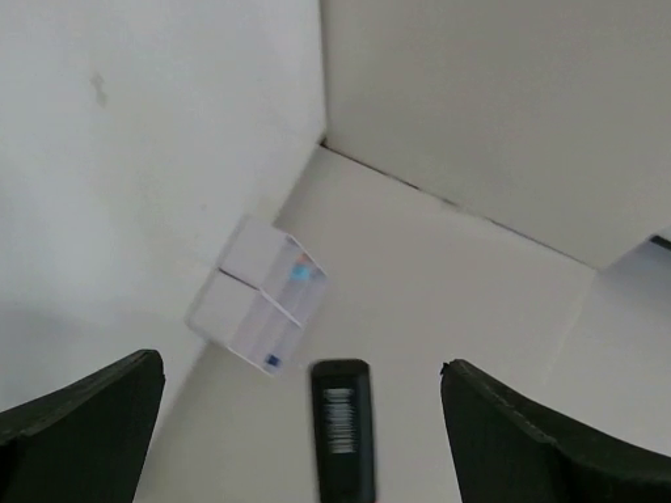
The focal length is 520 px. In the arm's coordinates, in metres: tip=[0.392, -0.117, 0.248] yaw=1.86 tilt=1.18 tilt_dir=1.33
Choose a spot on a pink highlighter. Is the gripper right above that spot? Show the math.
Pink highlighter: at (342, 448)
Where the gripper would land: left of the image
Error right in the image ≈ -0.020 m (as if seen from straight overhead; perspective puts the point's pixel right of the landing spot)
Error up in the image ≈ -0.074 m
Image right, in the arm's axes = (cos(yaw), sin(yaw)) = (cos(1.86), sin(1.86)) = (-0.285, 0.958)
Image up, in the arm's axes = (-sin(yaw), cos(yaw)) = (-0.958, -0.285)
Move = error right * image right + error up * image up = -0.020 * (-0.285, 0.958) + (-0.074) * (-0.958, -0.285) = (0.077, 0.002) m
New position = tip + move = (0.392, -0.117) + (0.077, 0.002) = (0.469, -0.115) m
Distance to move = sqrt(0.077^2 + 0.002^2) = 0.077 m
Lined up (within 0.02 m)? 0.077 >= 0.02, so no
